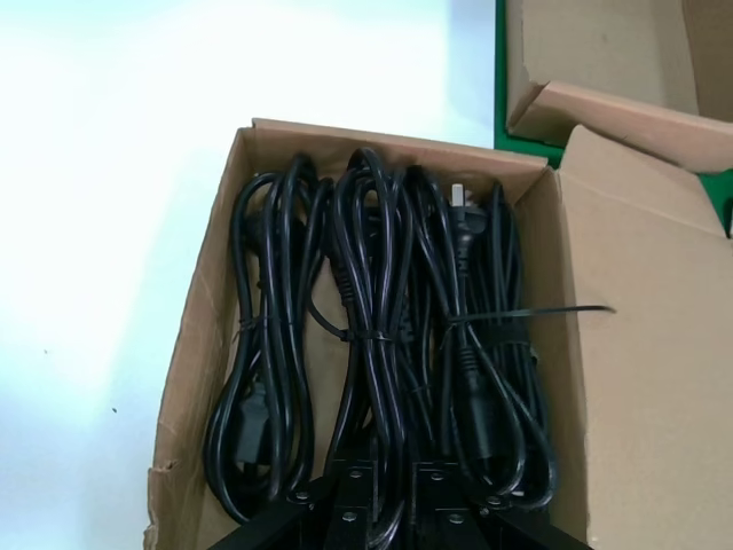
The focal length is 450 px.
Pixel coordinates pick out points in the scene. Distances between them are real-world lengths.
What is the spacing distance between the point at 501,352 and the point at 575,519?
3.49 inches

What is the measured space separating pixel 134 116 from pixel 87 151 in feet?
0.13

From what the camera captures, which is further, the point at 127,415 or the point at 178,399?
the point at 127,415

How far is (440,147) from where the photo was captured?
0.26 m

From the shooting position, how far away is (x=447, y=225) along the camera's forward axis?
0.844 ft

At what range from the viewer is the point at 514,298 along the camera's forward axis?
0.878ft

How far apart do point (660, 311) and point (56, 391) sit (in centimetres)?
35.4

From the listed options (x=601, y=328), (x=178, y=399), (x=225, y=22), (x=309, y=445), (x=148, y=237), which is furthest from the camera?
(x=225, y=22)

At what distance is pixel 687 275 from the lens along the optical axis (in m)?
0.29

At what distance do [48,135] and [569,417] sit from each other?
359 mm

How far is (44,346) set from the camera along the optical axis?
0.820 ft

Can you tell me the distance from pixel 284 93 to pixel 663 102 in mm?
313

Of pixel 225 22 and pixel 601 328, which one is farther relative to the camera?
pixel 225 22

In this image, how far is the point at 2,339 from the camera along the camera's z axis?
0.814 ft

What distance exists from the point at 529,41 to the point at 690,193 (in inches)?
6.89

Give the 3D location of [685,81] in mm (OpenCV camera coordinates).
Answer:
(275, -170, 385)

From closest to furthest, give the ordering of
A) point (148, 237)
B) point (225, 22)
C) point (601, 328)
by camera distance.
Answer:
1. point (601, 328)
2. point (148, 237)
3. point (225, 22)

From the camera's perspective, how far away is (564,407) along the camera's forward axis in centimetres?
23.9

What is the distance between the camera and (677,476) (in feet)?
0.78

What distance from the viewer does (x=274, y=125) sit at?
0.25 metres

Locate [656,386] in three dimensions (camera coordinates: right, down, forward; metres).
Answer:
(0.163, 0.062, 0.252)

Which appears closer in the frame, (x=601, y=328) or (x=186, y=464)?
(x=186, y=464)

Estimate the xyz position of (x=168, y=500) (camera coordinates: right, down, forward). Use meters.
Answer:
(-0.089, 0.099, 0.199)
